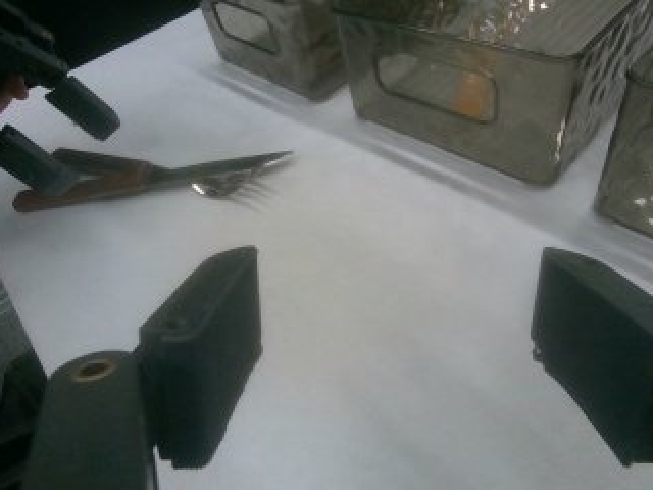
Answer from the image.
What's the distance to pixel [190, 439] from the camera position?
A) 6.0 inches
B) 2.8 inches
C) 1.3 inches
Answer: B
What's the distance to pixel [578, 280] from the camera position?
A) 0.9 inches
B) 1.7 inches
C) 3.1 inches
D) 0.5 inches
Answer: C
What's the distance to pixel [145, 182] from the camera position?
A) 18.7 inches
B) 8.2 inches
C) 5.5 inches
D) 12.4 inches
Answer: D
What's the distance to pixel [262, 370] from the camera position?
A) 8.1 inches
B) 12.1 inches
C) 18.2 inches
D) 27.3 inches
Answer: A
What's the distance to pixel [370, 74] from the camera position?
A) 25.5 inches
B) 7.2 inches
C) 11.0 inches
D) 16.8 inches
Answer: C
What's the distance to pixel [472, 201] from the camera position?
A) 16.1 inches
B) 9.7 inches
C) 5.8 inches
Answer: B
